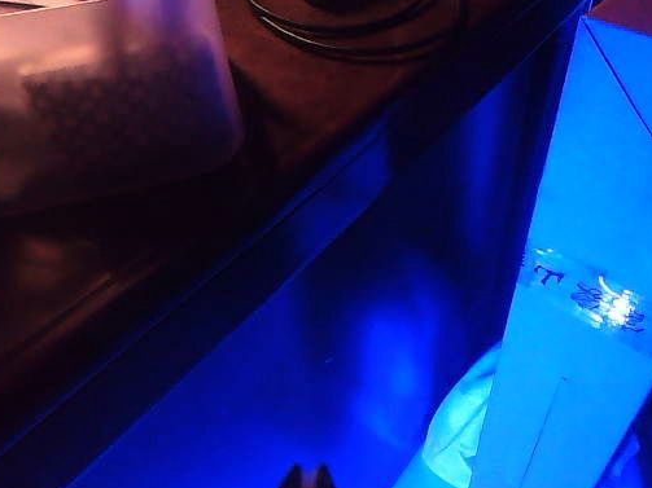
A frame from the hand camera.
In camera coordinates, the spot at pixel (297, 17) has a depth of 40 centimeters.
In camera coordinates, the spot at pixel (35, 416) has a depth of 21 centimeters.
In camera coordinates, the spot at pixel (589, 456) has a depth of 50 centimeters.
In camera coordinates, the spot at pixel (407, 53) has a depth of 35 centimeters.
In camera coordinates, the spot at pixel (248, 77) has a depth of 35 centimeters.
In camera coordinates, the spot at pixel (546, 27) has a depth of 45 centimeters.
